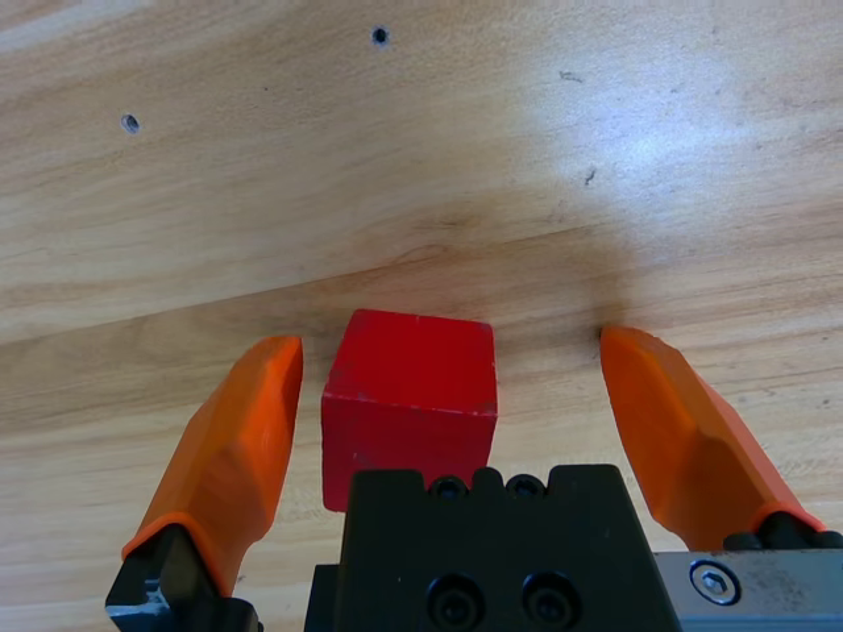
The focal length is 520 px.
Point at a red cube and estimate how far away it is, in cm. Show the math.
Pixel: (411, 396)
Edge pixels: (322, 410), (497, 410)
Span in the image = 497 - 322 = 175 px
Real span ≈ 3.8 cm
Distance = focal length * real span / span in the image = 520 * 3.8 / 175 = 11.3 cm
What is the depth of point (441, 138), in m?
0.12
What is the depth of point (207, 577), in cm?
8.5
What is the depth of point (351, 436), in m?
0.12
